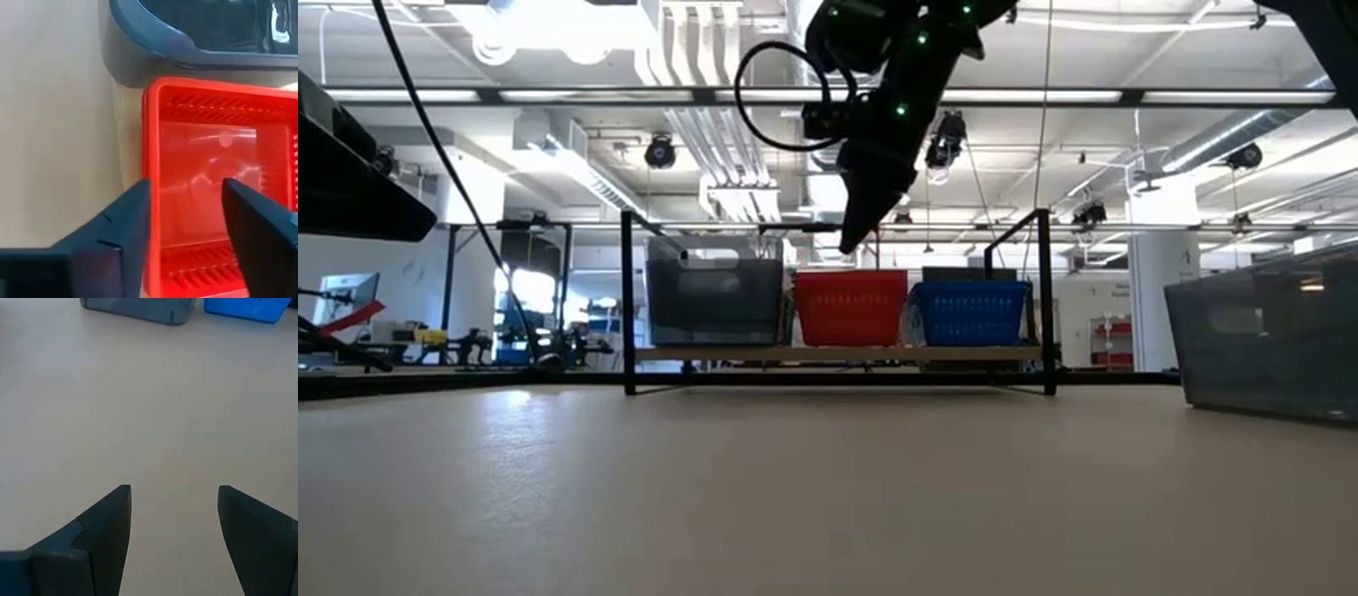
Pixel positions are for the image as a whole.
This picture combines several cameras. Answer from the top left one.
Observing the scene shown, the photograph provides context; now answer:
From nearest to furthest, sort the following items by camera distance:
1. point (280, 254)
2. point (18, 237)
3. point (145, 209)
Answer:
point (280, 254) < point (145, 209) < point (18, 237)

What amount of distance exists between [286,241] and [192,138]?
0.158 m

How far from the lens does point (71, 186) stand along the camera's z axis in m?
0.227

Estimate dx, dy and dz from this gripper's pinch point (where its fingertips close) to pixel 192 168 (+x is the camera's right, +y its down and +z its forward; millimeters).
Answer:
(16, -3, 108)

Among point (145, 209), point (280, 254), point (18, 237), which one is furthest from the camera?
point (18, 237)

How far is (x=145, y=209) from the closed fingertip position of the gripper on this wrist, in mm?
31

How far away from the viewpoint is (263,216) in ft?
0.239

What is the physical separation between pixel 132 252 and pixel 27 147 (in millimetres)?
177

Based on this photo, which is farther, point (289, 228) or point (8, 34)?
point (8, 34)

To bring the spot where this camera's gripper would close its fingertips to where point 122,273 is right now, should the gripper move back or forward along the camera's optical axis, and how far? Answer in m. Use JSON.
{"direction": "back", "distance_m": 0.048}

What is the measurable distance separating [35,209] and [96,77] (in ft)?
0.386

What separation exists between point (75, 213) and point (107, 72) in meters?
0.123

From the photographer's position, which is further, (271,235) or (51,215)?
(51,215)

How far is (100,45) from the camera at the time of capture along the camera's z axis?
0.238m

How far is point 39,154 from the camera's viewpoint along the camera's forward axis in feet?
0.725

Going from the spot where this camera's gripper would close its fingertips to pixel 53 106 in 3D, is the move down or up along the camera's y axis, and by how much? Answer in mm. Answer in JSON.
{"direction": "up", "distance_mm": 53}

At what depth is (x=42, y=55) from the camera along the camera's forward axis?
0.225m

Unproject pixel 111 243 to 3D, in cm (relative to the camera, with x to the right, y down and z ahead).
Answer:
(-0.8, 2.1, 6.0)

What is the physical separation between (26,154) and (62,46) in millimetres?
93

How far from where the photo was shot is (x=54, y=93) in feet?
0.742

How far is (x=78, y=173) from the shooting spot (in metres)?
0.229

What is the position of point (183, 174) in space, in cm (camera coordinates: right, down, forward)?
(2.7, 2.0, 21.3)

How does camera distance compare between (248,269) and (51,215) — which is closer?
(248,269)

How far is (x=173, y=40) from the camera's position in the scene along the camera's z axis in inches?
5.11

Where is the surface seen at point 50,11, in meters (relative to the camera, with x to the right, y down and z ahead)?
(-0.081, -0.112, 0.228)

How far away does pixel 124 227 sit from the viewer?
68 millimetres

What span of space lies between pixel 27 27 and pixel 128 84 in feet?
0.295
